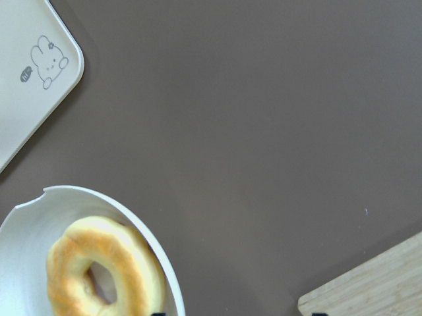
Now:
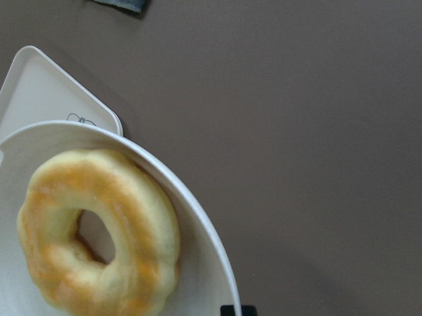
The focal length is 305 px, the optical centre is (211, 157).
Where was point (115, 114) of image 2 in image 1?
[80, 49]
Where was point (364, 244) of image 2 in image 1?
[242, 210]
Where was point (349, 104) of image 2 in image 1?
[264, 101]
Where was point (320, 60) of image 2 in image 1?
[253, 57]
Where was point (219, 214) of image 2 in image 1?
[147, 160]
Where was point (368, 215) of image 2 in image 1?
[251, 190]
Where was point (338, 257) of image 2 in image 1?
[222, 215]
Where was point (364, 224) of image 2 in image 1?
[247, 196]
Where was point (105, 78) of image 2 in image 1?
[78, 11]
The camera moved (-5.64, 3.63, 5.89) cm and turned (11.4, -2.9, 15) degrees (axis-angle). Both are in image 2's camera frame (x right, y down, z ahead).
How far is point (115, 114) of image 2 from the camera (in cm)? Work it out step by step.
Same point in image 1: (80, 49)
Lens distortion: small
Corrected for the turn = (80, 49) rotated by (-11.4, 2.9, -15) degrees = (88, 147)
Disparity in y = 147 - 114 = 33 px
Pixels from centre = 147 - 157 = -10 px
Depth = (focal length * move down - pixels from centre * move ahead) / disparity = (305 * 3.63 - (-10) * 5.89) / 33 = (1107.15 - (-58.9)) / 33 = 1166.05 / 33 = 35.3 cm
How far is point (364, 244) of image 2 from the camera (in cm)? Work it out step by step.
Same point in image 1: (242, 210)
Lens distortion: small
Corrected for the turn = (242, 210) rotated by (-11.4, 2.9, -15) degrees = (281, 263)
Disparity in x = 281 - 364 = -83 px
Pixels from centre = 281 - 211 = 70 px
Depth = (focal length * move right - pixels from centre * move ahead) / disparity = (305 * (-5.64) - 70 * 5.89) / (-83) = (-1720.2 - 412.3) / (-83) = -2132.5 / (-83) = 25.7 cm
